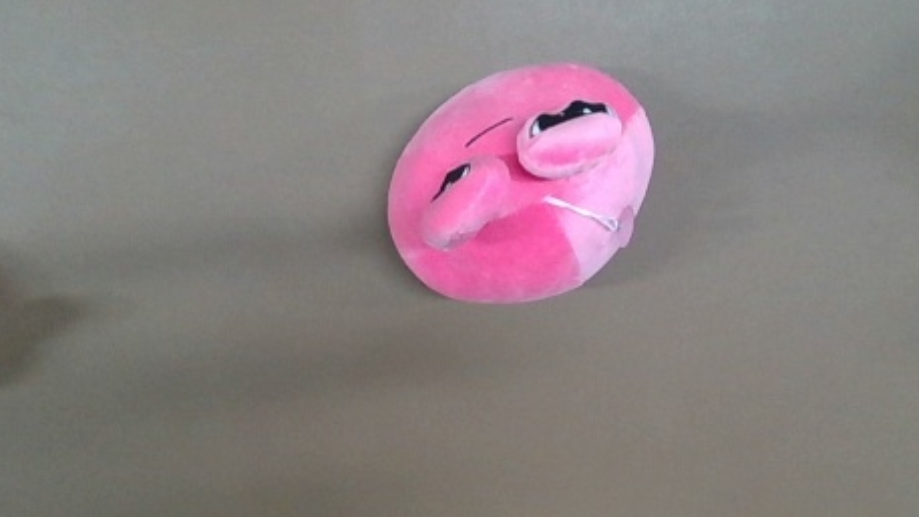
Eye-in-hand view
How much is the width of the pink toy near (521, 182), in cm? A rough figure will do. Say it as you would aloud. Seventeen centimetres
